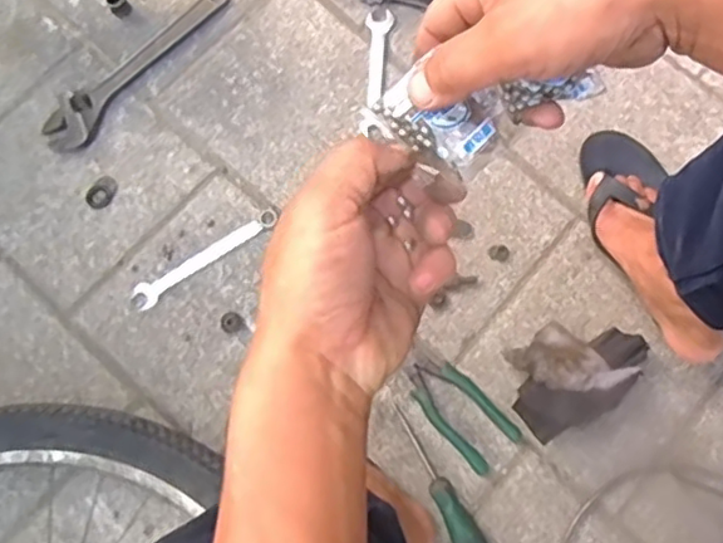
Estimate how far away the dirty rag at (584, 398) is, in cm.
76.7
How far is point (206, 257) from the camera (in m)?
0.80
